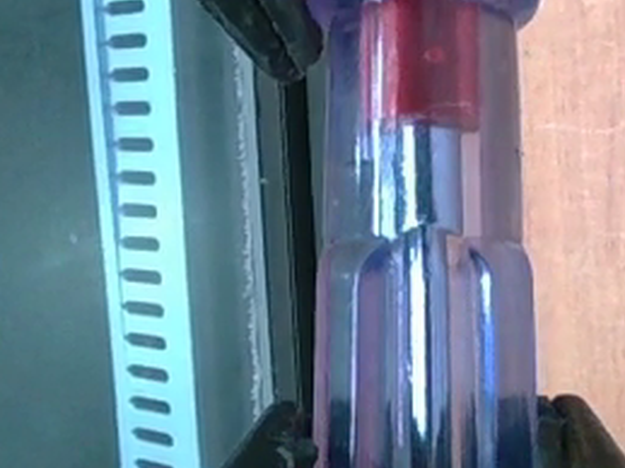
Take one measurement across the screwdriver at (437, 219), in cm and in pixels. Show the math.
Actual span ≈ 1.9 cm
Endpoints: (324, 219), (520, 219)
Span in the image = 520 - 324 = 196 px
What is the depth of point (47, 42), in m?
0.329
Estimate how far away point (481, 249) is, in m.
0.085
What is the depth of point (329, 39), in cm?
9.7
